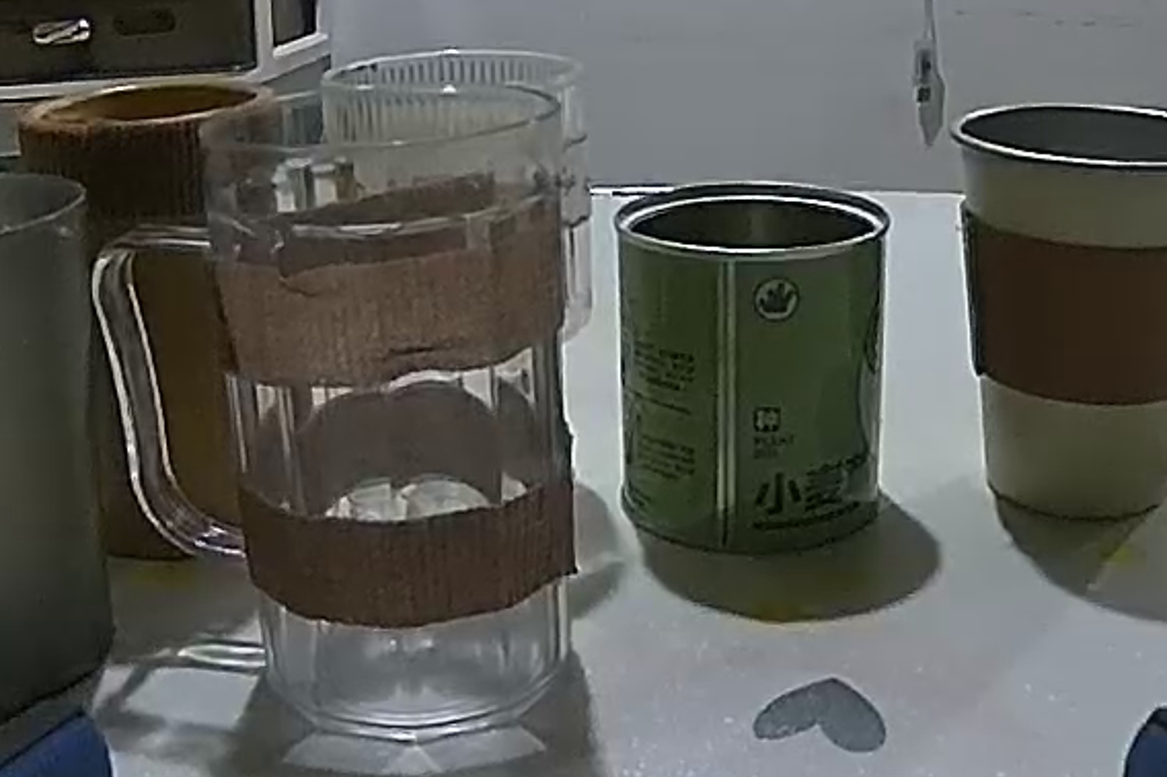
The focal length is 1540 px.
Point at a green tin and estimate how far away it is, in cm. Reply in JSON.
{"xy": [750, 294], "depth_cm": 38.7}
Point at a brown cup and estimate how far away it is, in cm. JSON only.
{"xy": [111, 136], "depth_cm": 37.1}
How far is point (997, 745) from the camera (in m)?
0.317
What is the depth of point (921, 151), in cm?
137.0
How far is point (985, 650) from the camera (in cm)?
35.4
